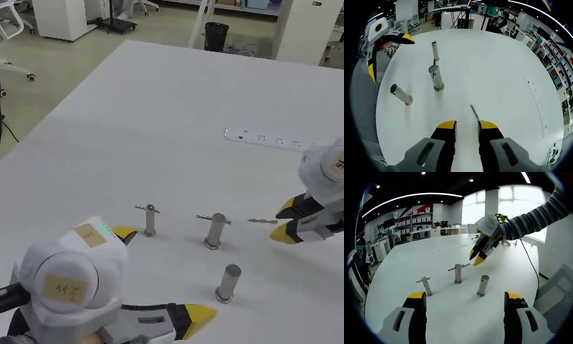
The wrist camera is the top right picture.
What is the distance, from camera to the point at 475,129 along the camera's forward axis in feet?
0.454

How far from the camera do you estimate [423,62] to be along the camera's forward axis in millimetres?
213

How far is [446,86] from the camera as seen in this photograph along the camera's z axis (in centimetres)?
18.0

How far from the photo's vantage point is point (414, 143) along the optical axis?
10.3cm

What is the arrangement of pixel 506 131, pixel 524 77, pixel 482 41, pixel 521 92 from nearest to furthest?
1. pixel 506 131
2. pixel 521 92
3. pixel 524 77
4. pixel 482 41

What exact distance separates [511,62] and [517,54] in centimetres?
14.1

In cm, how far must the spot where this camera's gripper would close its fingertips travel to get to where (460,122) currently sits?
2.1

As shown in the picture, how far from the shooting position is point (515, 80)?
21.9 cm

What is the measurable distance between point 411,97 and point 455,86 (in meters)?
0.115

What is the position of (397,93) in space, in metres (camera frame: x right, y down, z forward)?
(-0.120, 0.011, 0.101)

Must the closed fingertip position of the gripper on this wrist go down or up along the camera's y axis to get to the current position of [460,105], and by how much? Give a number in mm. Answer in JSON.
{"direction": "up", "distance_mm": 24}

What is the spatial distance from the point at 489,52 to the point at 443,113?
283 mm

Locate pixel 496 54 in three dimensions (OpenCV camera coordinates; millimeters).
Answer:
(139, -137, 276)

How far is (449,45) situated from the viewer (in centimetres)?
27.1

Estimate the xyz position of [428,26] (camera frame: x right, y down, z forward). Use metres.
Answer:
(-1.647, -2.885, 2.427)

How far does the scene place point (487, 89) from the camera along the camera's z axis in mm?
187

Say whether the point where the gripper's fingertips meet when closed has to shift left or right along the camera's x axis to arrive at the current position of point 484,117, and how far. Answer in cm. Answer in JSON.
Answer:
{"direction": "right", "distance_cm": 4.2}

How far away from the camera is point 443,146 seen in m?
0.053

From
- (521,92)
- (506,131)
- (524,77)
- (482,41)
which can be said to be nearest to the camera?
(506,131)

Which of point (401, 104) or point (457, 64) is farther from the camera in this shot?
point (457, 64)

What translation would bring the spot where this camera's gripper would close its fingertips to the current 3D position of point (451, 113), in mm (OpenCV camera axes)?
(-28, -8, 25)

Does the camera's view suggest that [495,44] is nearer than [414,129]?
No

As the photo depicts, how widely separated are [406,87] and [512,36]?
3778 millimetres

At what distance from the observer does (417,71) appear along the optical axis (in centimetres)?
19.4

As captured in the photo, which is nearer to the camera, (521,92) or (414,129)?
(414,129)

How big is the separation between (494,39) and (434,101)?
0.473 meters

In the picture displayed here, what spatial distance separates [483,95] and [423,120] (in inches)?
5.92
